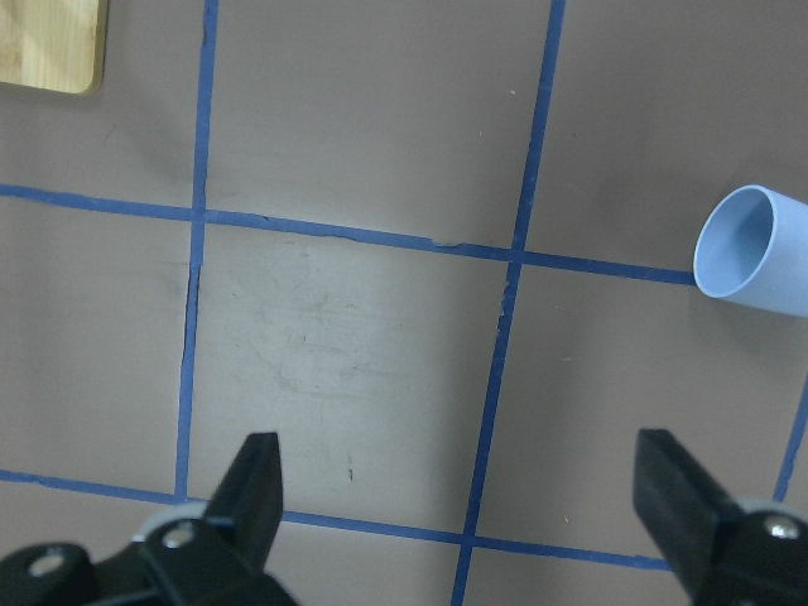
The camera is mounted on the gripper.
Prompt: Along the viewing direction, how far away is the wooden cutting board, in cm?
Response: Maybe 42.1 cm.

